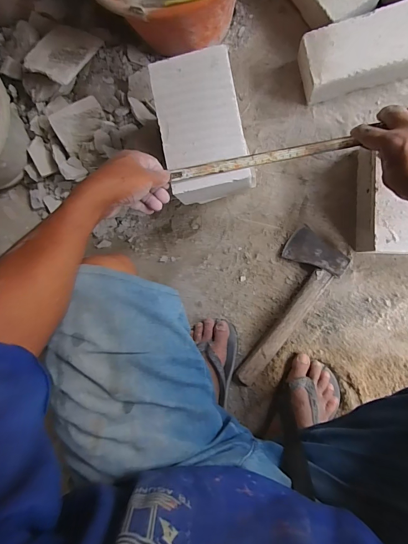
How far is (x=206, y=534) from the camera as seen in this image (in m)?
0.256

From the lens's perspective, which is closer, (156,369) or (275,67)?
(156,369)

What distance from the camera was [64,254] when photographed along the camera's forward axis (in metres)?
0.329

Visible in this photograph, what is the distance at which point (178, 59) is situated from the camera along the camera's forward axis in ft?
1.564

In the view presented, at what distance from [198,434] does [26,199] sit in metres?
0.610

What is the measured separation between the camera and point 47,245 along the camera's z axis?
323 millimetres

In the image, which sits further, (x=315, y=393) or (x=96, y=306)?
(x=315, y=393)

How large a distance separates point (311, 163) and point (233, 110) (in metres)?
0.242

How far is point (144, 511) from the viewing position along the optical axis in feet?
0.812

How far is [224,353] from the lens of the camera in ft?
2.101

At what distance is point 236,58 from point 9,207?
58.6 cm

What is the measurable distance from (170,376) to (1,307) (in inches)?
7.79

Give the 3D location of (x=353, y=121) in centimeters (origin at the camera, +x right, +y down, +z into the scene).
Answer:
(28.7, -28.9, 62.6)

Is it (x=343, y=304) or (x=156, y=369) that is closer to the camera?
(x=156, y=369)

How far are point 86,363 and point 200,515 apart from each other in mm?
169

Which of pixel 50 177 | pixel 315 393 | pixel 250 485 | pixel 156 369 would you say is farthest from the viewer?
pixel 50 177

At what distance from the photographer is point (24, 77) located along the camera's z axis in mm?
674

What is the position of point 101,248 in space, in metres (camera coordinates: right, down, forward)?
(-0.224, -0.052, 0.719)

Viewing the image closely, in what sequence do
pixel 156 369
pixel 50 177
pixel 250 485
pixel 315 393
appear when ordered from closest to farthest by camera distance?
pixel 250 485, pixel 156 369, pixel 315 393, pixel 50 177

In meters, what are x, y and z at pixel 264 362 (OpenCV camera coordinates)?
(0.112, 0.167, 0.630)

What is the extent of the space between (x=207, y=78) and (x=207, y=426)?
47.9cm

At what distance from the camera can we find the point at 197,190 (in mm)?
489

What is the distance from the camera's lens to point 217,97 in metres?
0.467
